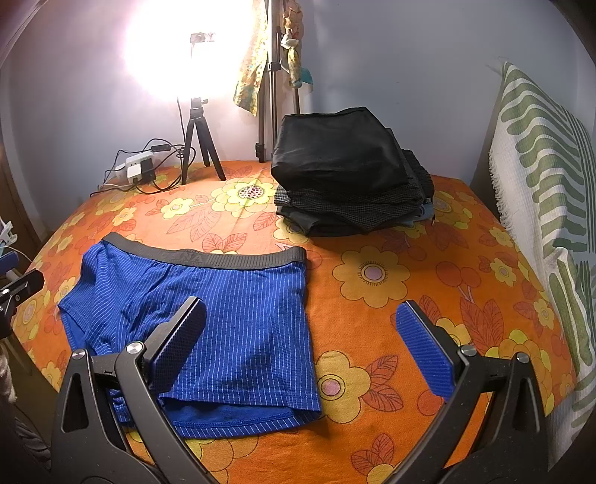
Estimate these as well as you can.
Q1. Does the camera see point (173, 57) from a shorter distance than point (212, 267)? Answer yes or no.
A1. No.

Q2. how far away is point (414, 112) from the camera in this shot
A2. 46.8 cm.

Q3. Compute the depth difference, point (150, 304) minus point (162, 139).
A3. -26.7 cm.

